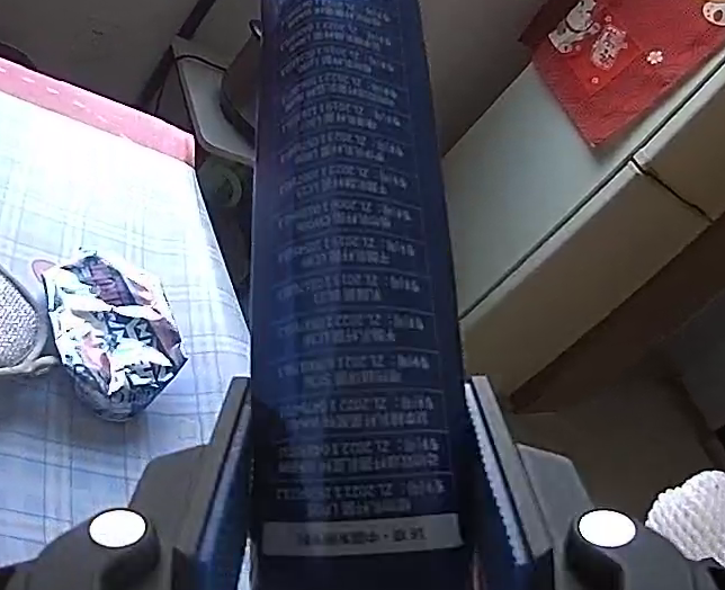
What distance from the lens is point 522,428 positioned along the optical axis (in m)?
2.135

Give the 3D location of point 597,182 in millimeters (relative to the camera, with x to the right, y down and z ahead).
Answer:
(534, -248, 1501)

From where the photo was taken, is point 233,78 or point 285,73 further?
point 233,78

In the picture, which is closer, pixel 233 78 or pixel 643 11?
pixel 233 78

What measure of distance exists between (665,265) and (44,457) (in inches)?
70.22

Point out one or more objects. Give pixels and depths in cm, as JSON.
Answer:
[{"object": "dark blue carton", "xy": [349, 275], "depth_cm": 11.1}, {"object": "blue-and-silver packet", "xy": [113, 337], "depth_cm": 43.0}]

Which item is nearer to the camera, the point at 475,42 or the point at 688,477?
the point at 475,42

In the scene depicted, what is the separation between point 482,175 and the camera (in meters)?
1.773

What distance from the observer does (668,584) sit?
0.220 feet

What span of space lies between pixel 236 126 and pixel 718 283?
154.0 centimetres

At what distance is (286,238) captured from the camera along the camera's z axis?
11.6 centimetres

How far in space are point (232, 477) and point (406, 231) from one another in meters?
0.050

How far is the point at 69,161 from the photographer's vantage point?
533mm

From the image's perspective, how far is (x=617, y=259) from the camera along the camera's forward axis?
1.694 m

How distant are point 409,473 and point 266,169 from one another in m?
0.059

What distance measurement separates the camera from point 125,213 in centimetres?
54.3

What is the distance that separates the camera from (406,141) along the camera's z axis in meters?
0.122

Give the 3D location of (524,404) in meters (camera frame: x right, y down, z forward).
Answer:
(0.513, 0.355, 2.162)
